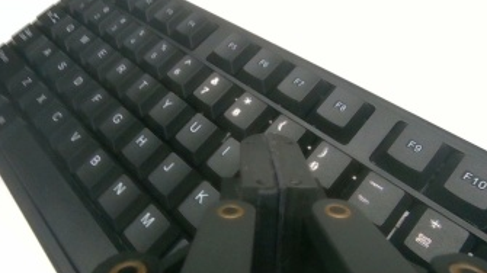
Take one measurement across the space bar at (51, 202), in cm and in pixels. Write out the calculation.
Physical size ≈ 1.6 cm
Opposite edges: (39, 212), (71, 189)
Size in pixels = sqrt((71 - 39)^2 + (212 - 189)^2) = 39 px
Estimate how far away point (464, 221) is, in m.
0.093
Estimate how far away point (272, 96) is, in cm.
13.1
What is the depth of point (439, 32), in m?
0.146
